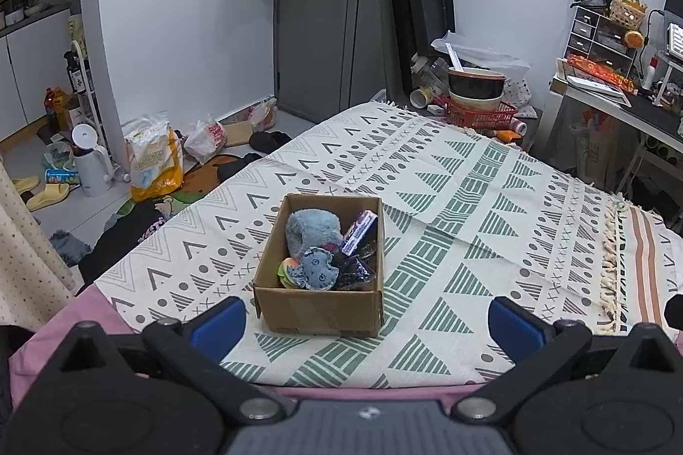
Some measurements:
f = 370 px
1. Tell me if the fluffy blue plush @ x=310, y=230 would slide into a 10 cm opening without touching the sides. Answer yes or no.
yes
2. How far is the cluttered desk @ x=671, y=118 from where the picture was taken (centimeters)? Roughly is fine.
71 cm
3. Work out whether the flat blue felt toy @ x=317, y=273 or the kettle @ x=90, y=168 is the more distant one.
the kettle
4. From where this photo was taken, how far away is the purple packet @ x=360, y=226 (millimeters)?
521 mm
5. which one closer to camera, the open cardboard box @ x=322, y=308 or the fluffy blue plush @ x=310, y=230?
the open cardboard box
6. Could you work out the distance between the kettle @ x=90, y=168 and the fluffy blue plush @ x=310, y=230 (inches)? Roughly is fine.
49 in
